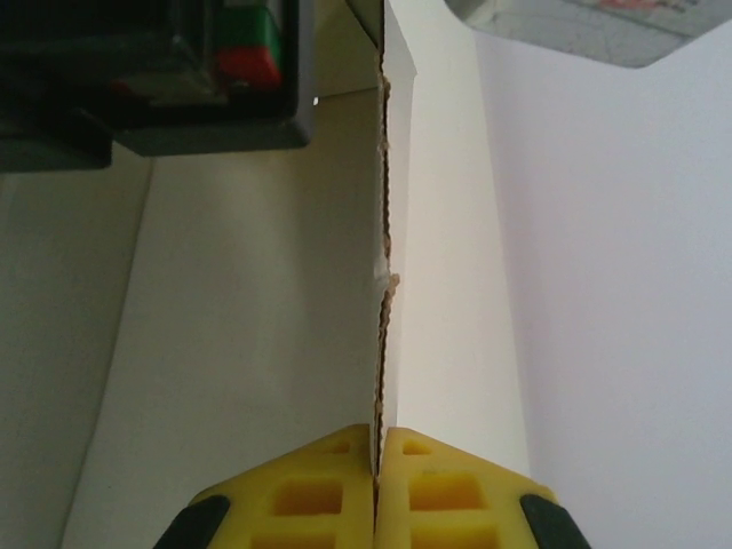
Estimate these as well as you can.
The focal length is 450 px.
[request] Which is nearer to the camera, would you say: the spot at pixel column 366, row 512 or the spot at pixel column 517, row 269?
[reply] spot at pixel column 366, row 512
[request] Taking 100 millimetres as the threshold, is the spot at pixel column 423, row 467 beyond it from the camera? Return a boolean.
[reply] False
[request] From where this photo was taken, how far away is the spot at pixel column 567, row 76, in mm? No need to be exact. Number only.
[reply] 518
